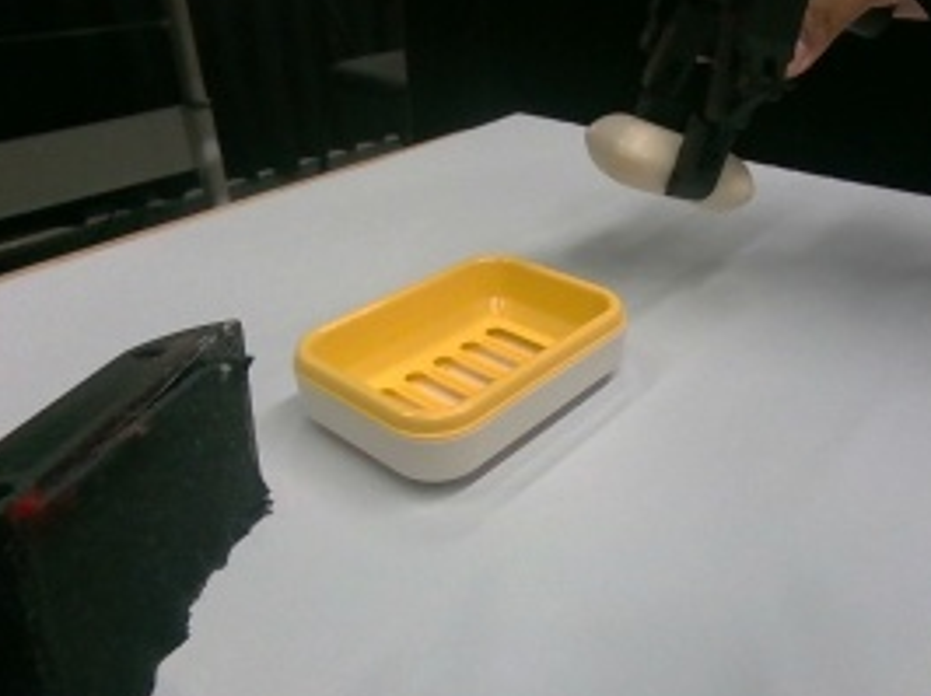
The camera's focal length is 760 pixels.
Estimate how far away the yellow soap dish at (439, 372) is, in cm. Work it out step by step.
Real span ≈ 13.4 cm
Edges: (332, 429), (614, 297)
Span in the image = √((614 − 332)² + (429 − 297)²) = 311 px
Depth = focal length × real span / span in the image = 760 × 13.4 / 311 = 32.7 cm
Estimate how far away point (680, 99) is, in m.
0.413
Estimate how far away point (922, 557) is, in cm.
25.5
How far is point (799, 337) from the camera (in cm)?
38.6
